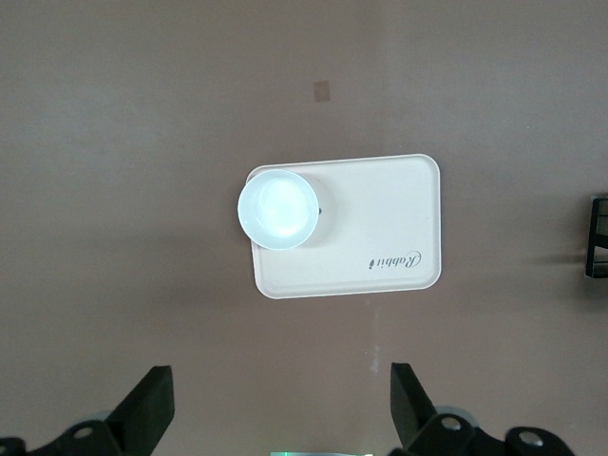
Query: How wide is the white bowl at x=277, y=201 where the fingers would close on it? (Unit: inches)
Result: 4.7
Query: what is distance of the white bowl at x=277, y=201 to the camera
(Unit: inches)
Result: 22.6
